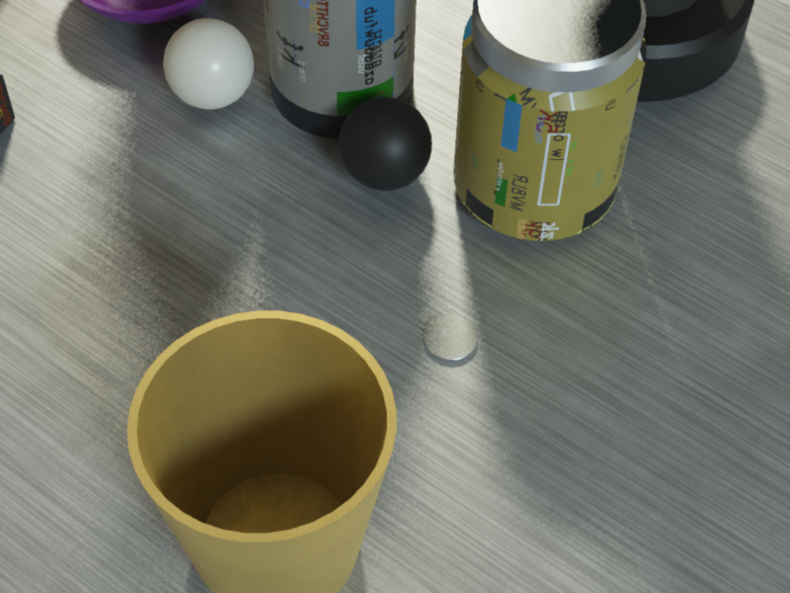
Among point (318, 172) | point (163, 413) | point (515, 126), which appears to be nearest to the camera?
point (163, 413)

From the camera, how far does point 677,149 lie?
63.8 cm

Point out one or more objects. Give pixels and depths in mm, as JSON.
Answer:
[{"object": "jar", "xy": [546, 112], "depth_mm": 537}, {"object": "cup", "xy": [265, 450], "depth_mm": 525}]

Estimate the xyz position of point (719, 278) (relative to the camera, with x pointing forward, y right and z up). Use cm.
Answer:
(59.7, 13.5, 0.8)

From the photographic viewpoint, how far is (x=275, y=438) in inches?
20.50

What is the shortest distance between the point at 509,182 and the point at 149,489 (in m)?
0.210

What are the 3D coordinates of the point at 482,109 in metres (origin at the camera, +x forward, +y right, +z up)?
(0.555, 0.034, 0.072)

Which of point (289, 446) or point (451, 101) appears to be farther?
point (451, 101)

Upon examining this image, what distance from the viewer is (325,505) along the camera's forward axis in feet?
1.732

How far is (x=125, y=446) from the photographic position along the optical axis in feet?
1.791

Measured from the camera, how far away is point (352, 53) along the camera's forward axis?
598mm

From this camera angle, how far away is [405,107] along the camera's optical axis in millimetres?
600

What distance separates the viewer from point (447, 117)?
0.648 m

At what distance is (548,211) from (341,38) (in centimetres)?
11.1

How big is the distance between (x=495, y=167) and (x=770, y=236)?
12.8 cm

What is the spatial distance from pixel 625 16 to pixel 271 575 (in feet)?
0.802

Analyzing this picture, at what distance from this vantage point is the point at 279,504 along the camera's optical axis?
0.528 metres
